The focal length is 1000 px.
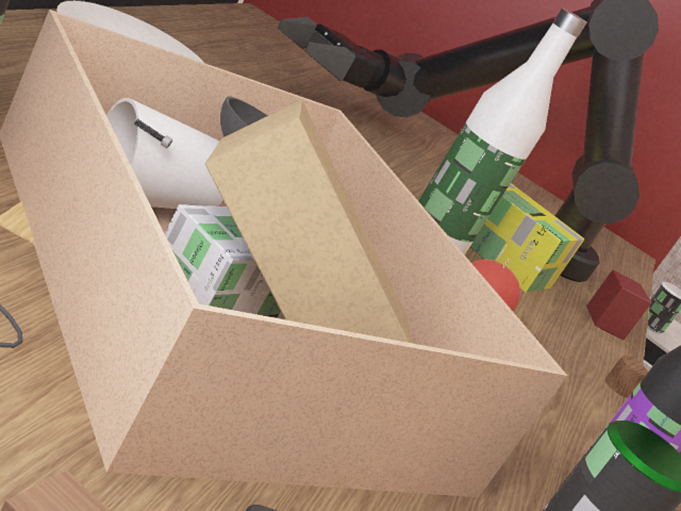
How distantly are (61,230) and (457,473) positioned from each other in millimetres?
328

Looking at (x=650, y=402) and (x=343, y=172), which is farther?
(x=343, y=172)

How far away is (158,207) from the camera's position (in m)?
0.855

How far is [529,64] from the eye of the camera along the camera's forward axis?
104.3 centimetres

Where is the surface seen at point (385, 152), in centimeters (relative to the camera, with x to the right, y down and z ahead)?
(6.3, -14.2, 138.9)

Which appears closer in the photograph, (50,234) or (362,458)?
(362,458)

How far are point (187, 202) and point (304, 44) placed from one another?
59.1 centimetres

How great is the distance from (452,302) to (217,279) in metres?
0.201

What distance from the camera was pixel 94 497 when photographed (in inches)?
19.15

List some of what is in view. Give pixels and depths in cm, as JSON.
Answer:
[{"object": "block", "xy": [618, 305], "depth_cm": 119.5}, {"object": "cylinder", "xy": [626, 376], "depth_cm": 105.3}, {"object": "bottle", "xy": [497, 138], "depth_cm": 104.5}, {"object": "box", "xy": [304, 227], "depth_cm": 67.8}]

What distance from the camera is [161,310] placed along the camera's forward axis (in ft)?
1.826

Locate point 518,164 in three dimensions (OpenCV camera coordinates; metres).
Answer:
(0.190, -0.097, 1.068)

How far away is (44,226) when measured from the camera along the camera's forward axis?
72.9 cm

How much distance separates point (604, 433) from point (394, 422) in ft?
0.463

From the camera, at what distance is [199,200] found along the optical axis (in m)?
0.854

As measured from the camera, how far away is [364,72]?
4.426 feet

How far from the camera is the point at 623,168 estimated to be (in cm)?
125.3

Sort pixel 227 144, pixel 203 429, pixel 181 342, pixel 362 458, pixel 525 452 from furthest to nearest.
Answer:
pixel 525 452, pixel 227 144, pixel 362 458, pixel 203 429, pixel 181 342
